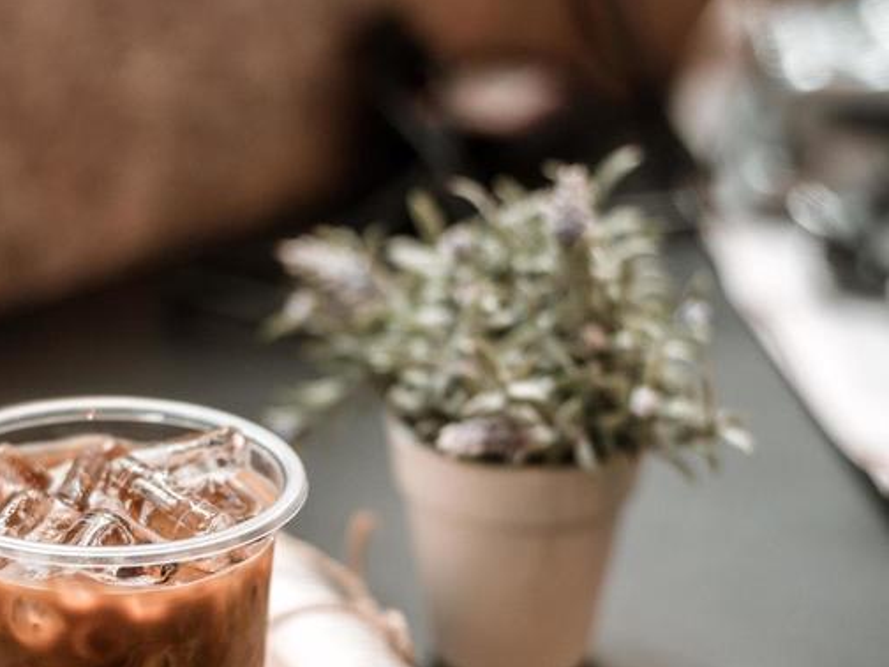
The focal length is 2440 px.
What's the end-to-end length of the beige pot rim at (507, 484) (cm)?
6.5 cm
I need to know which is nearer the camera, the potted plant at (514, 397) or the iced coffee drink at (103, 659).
the iced coffee drink
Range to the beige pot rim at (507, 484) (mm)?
685 mm
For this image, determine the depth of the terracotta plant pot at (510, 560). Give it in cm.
70.1 cm
